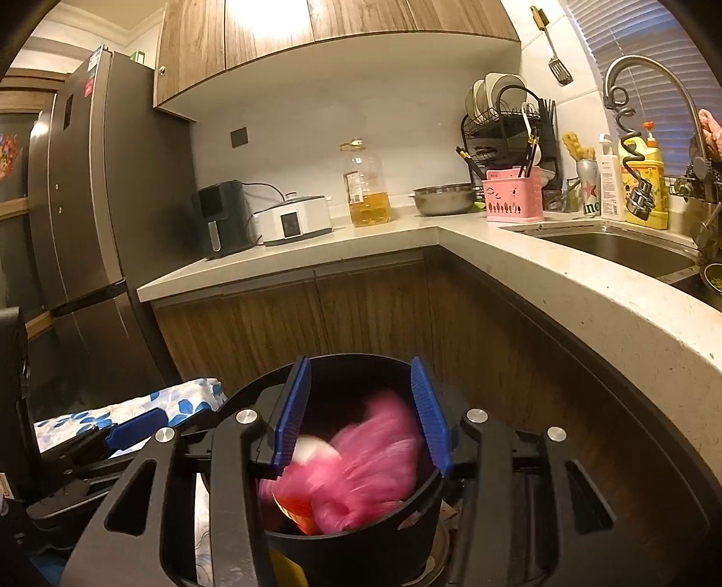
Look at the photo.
What's the 3D distance the spot at (201, 291) to the spot at (566, 126)?
A. 0.664 m B. 1.341 m C. 0.329 m D. 2.710 m
Answer:
B.
What's the 3D distance the spot at (181, 128) to the spot at (154, 161)?
A. 0.208 m B. 0.309 m
Answer:
B.
What's the 3D distance the spot at (530, 306) to the spot at (525, 328)?
A. 0.037 m B. 0.157 m C. 0.326 m D. 0.076 m
Answer:
A.
Could you estimate how far the spot at (181, 128) is from the camera?
A. 3.662 m B. 2.347 m C. 1.504 m D. 0.964 m
Answer:
D.
